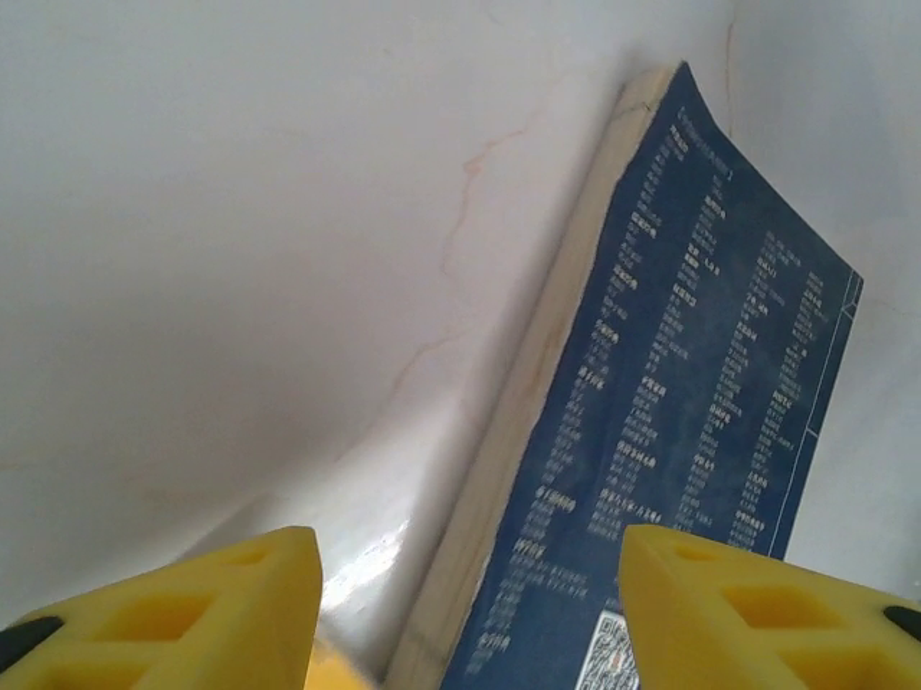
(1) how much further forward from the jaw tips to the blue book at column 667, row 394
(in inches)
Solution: 3.0 inches
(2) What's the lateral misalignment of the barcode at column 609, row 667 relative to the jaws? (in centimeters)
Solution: right by 4.0 centimeters
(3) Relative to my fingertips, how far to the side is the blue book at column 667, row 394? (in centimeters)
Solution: right by 5.9 centimeters
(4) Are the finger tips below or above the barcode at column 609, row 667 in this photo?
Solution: above
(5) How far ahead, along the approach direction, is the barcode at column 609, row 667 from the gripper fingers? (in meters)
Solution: 0.035 meters
